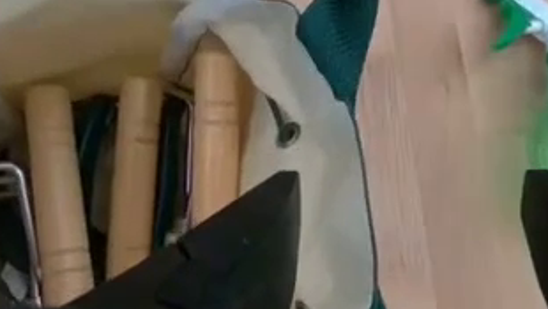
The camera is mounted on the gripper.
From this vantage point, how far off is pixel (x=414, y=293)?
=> about 30.9 cm
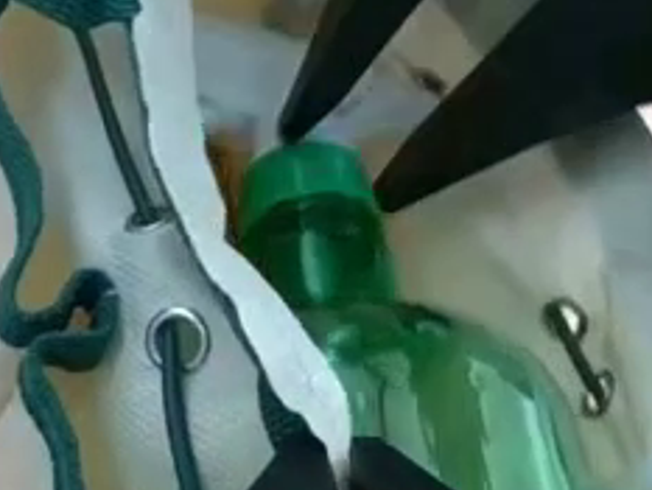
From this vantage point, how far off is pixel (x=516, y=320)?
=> about 20.0 cm
